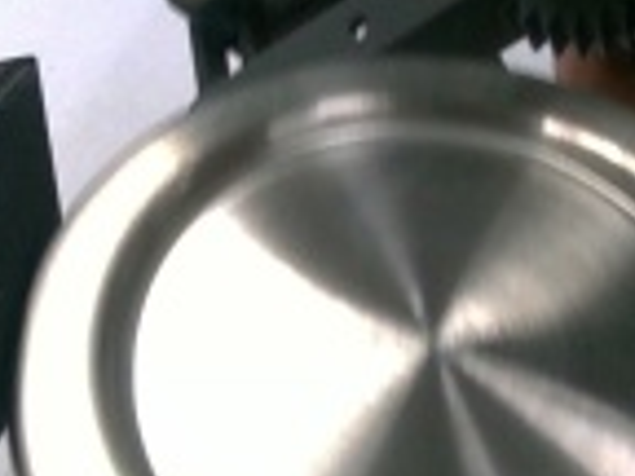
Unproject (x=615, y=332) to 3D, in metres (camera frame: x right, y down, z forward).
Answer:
(0.026, 0.008, 0.083)

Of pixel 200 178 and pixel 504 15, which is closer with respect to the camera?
pixel 200 178

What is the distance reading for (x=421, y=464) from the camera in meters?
0.079

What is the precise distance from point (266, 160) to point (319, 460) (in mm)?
30

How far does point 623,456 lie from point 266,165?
0.042 m

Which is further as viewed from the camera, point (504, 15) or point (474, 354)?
point (504, 15)

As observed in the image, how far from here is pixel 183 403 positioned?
0.269 ft

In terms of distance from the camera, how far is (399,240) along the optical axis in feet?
0.289

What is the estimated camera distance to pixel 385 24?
0.126 m

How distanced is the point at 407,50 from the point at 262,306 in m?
0.053

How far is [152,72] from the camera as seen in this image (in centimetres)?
33.6

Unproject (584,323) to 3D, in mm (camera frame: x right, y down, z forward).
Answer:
(24, 8, 83)

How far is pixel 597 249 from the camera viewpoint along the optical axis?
0.087m

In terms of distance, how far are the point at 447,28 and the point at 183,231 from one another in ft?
0.175

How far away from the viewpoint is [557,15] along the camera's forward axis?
0.403 feet

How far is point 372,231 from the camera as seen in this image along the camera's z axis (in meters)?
0.089

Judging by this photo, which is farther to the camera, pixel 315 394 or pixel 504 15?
pixel 504 15

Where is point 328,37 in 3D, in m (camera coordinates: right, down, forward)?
(0.002, -0.027, 0.130)

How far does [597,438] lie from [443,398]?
13 millimetres

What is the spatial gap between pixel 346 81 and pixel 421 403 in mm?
34

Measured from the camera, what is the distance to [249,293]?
0.087 m
